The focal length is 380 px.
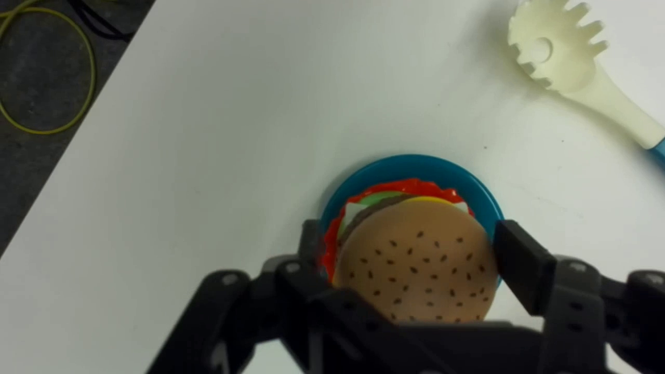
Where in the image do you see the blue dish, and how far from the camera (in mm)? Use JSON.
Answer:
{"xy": [411, 166], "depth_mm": 196}

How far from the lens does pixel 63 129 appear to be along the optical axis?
107.8 cm

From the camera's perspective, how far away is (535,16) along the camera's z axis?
0.176 metres

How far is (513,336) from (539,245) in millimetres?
51

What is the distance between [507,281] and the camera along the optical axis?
0.150m

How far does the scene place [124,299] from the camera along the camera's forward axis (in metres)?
0.235

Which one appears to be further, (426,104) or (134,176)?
(134,176)

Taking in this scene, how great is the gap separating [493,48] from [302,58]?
0.328 feet

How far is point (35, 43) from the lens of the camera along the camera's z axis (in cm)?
105.2

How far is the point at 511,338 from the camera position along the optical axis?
0.091m

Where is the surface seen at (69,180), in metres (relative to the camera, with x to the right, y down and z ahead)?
(-0.157, -0.004, 0.227)

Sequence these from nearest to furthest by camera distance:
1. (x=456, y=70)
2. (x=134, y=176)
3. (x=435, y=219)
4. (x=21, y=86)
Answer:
(x=435, y=219), (x=456, y=70), (x=134, y=176), (x=21, y=86)

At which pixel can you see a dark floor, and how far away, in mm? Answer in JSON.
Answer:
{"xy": [31, 172], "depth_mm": 1105}

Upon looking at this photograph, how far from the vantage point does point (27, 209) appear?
1.122m

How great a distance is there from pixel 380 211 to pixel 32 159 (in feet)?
4.254

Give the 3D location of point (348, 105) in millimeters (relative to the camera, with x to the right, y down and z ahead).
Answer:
(8, -45, 207)

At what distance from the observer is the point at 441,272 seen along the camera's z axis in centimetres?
14.6

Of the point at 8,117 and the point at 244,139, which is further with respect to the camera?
the point at 8,117

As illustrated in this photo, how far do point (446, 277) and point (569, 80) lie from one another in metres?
0.120
